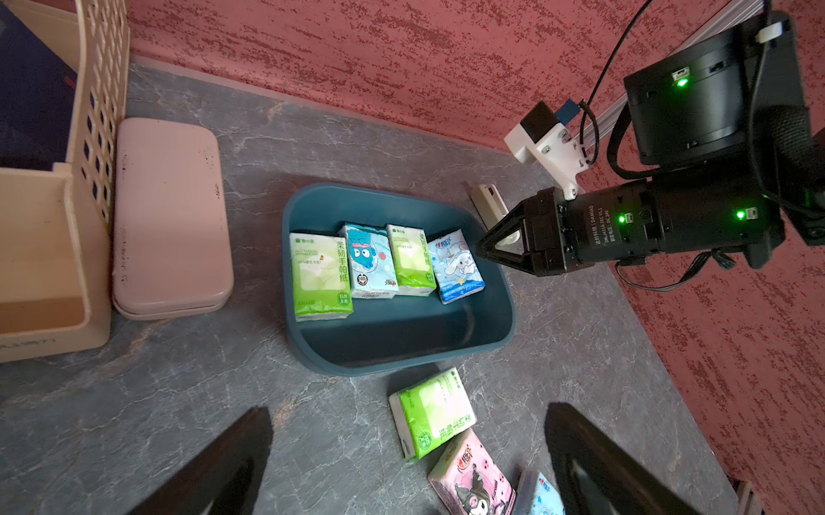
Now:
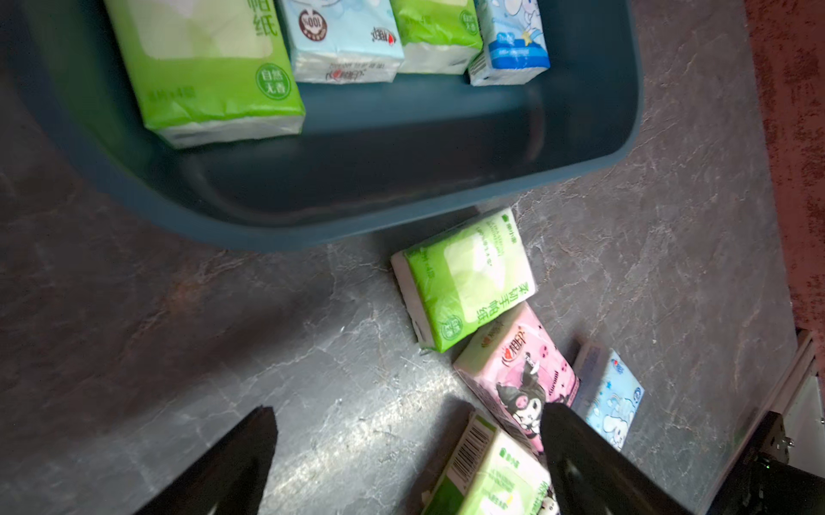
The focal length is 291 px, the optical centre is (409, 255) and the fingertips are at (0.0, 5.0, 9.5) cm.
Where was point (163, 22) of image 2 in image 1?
[309, 277]
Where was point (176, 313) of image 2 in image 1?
[277, 426]
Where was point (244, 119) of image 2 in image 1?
[329, 312]
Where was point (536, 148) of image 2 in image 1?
[469, 334]
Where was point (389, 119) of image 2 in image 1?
[389, 316]
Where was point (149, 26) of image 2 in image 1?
[304, 279]
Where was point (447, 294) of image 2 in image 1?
[421, 418]
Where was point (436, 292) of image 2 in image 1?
[415, 417]
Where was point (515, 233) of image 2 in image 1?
[459, 382]
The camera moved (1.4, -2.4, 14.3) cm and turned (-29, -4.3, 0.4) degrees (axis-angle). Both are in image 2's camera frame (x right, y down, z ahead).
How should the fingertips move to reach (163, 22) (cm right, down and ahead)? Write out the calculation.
Same point in image 1: (309, 277)
Lens distortion: small
Corrected for the turn = (309, 277) rotated by (29, 4.3, -0.4) degrees = (325, 123)
Parallax in x = 325 − 163 = 162 px
Pixels from centre = 325 − 409 = -84 px
Depth = (focal length × move right − pixels from centre × move ahead) ÷ parallax = (291 × 1.4 − (-84) × 14.3) ÷ 162 = (407.4 − (-1201.2)) ÷ 162 = 1608.6 ÷ 162 = 9.9 cm
Right of the camera ≈ -8.4 cm
Down from the camera ≈ -7.5 cm
Offset = (right, down, depth) − fingertips = (-8.4, -7.5, 9.9) − (0.0, 5.0, 9.5) = (-8.4, -12.5, 0.4) cm
Between the fingers? no
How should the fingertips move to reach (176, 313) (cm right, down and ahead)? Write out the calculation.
Same point in image 1: (277, 426)
Lens distortion: small
Corrected for the turn = (277, 426) rotated by (29, 4.3, -0.4) degrees = (319, 261)
Parallax in x = 319 − 176 = 143 px
Pixels from centre = 319 − 409 = -90 px
Depth = (focal length × move right − pixels from centre × move ahead) ÷ parallax = (291 × 1.4 − (-90) × 14.3) ÷ 143 = (407.4 − (-1287)) ÷ 143 = 1694.4 ÷ 143 = 11.8 cm
Right of the camera ≈ -9.5 cm
Down from the camera ≈ 2.2 cm
Offset = (right, down, depth) − fingertips = (-9.5, 2.2, 11.8) − (0.0, 5.0, 9.5) = (-9.5, -2.8, 2.3) cm
Between the fingers? no
